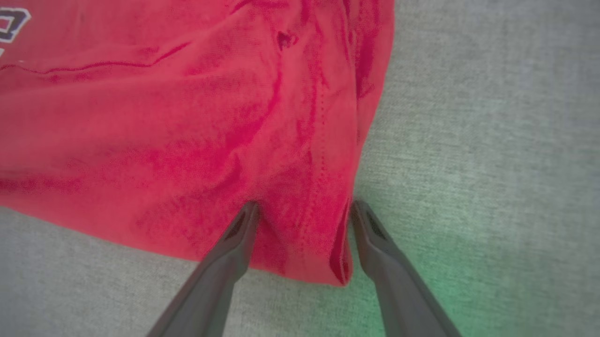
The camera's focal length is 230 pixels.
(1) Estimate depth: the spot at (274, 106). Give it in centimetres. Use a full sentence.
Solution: The range from the camera to the spot at (274, 106) is 10 cm.
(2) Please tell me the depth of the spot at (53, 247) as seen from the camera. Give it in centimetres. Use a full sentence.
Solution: The estimated depth of the spot at (53, 247) from the camera is 12 cm.
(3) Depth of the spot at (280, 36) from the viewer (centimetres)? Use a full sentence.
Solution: The z-distance from the camera to the spot at (280, 36) is 10 cm.
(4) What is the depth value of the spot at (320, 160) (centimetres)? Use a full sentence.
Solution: The spot at (320, 160) sits 9 cm from the camera.
